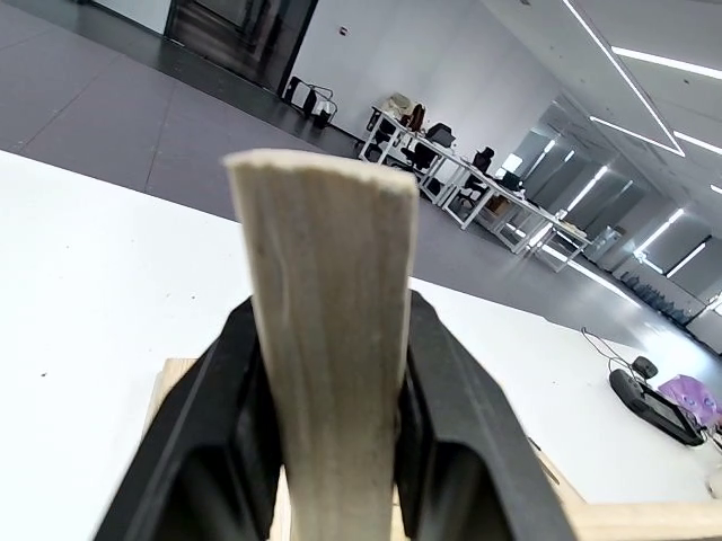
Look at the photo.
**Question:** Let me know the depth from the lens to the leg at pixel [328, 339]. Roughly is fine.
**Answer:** about 2 in

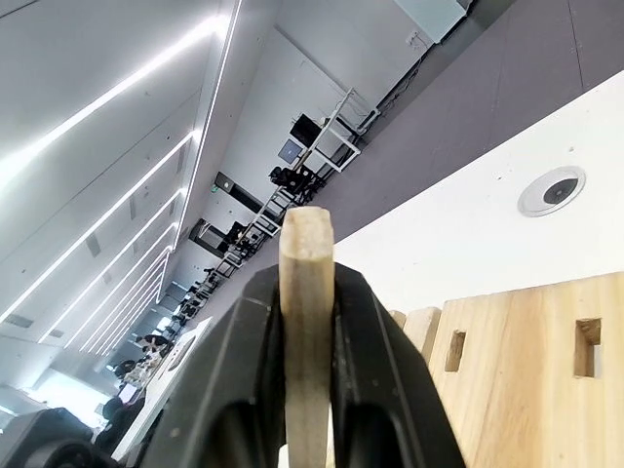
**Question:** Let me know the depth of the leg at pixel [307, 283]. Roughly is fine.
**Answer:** about 3 in

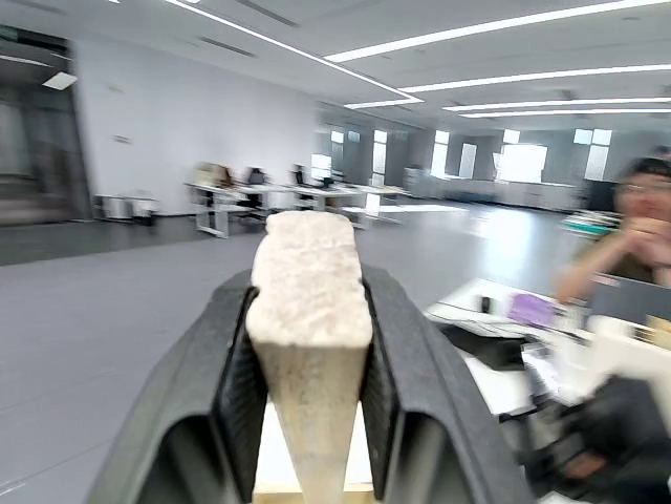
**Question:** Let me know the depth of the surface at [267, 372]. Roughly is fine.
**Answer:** about 3 in

